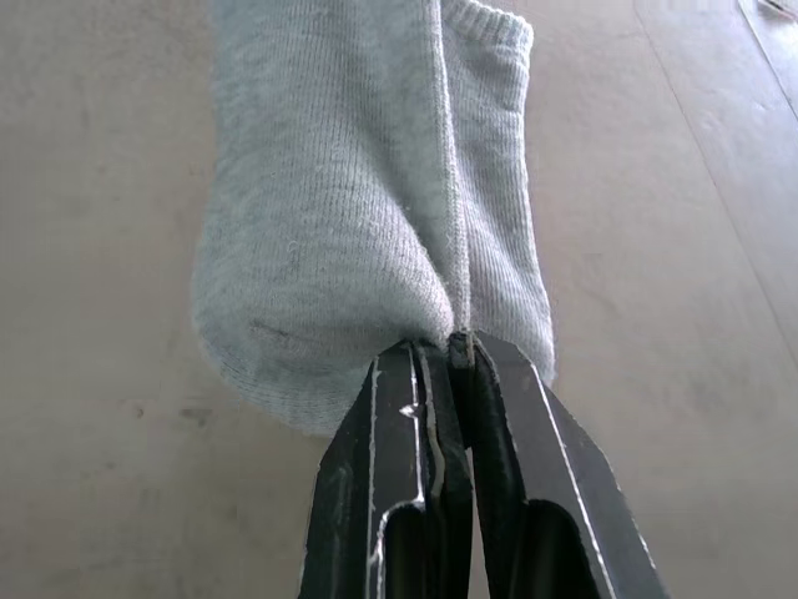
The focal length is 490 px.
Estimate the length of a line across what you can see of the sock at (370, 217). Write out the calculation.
Real size ≈ 8.2 cm
Edge pixels: (206, 217), (530, 217)
Apparent size = 530 − 206 = 324 px
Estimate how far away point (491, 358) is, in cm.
8.1
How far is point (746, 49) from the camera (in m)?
0.157
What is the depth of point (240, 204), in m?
0.114
